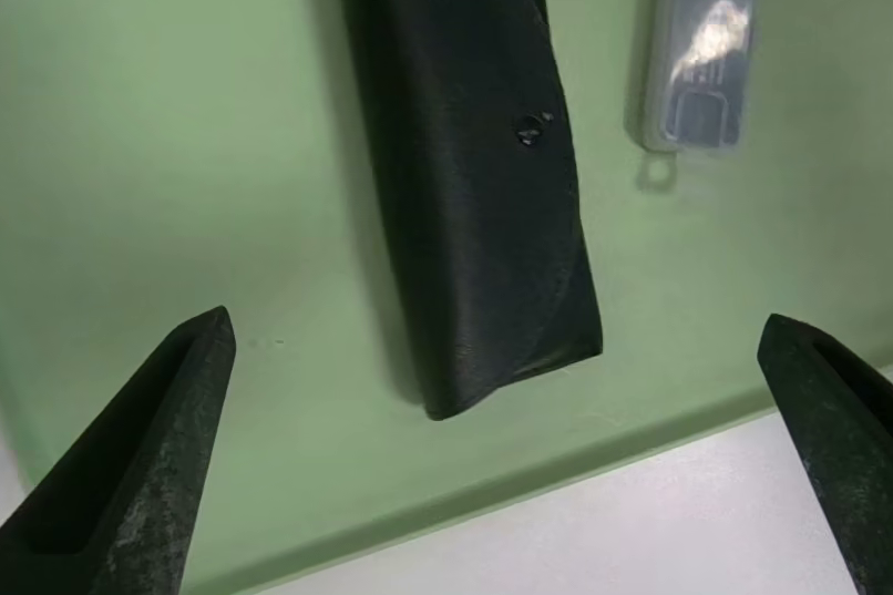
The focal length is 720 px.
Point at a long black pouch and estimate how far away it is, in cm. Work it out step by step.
Location: (455, 62)
Edge pixels: (378, 189), (574, 156)
Apparent size = √((574 - 378)² + (189 - 156)²) = 199 px
Physical size ≈ 6.7 cm
Depth = focal length · physical size / apparent size = 720 · 6.7 / 199 = 24.2 cm
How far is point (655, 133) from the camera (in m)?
0.261
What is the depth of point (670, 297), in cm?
28.2
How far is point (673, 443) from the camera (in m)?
0.282
